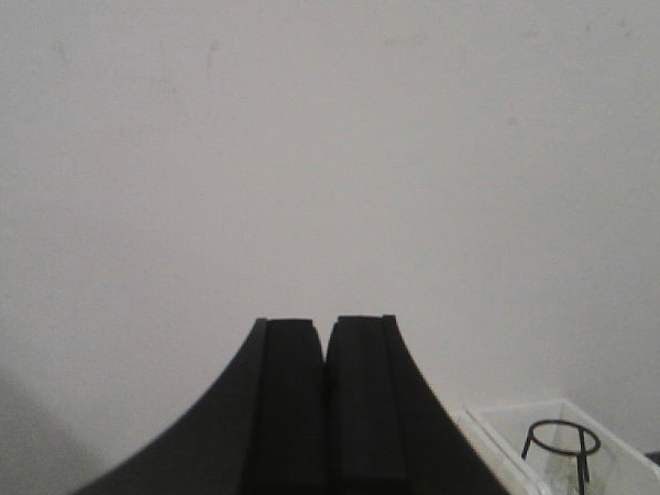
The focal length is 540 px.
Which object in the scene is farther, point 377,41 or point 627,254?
point 627,254

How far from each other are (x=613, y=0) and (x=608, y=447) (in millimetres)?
602

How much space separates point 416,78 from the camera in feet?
2.33

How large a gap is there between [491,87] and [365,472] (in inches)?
28.88

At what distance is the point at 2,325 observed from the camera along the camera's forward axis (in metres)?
0.65

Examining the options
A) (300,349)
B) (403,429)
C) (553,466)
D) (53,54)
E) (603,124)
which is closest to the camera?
(403,429)

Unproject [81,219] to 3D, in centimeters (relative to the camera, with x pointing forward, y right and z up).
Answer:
(65.3, -30.0, 3.4)

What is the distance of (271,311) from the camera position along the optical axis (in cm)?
71.6

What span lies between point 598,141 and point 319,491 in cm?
82.1

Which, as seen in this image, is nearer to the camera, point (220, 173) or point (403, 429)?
point (403, 429)

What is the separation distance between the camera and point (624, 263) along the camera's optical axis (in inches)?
32.17

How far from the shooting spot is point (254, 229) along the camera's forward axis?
0.70 meters

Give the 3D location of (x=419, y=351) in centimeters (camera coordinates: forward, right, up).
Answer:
(77.0, 12.6, -14.6)

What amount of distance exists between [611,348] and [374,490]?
87.9 cm

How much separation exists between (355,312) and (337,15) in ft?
1.27

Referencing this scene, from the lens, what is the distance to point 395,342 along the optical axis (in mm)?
106

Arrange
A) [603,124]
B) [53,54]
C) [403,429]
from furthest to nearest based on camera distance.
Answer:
[603,124] → [53,54] → [403,429]

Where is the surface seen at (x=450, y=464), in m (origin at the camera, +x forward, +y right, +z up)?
(0.076, 0.016, -0.030)

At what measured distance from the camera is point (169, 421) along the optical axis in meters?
0.71

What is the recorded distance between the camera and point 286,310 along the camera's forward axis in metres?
0.72

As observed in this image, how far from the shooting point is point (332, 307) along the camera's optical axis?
2.408ft

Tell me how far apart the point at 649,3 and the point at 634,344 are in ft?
1.64

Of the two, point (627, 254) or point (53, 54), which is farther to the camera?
point (627, 254)
